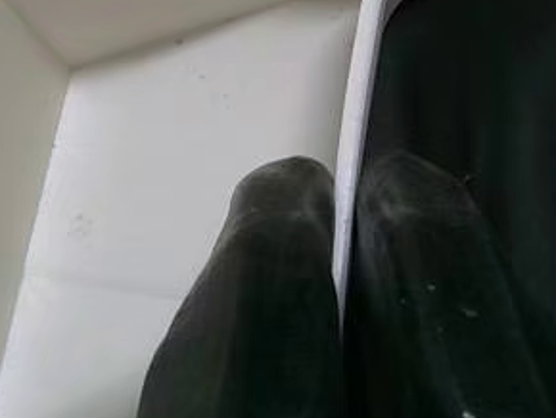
From the lens, the surface at (165, 133) is about 5 inches away.
From the viewpoint, the surface at (56, 328) is farther than the surface at (346, 190) by approximately 2 inches.
Measured from the camera, the surface at (139, 163) is 5 inches away.
As far as I can tell, the surface at (229, 255) is 3 inches from the camera.
The z-distance from the camera to the surface at (261, 217) is 3 inches.
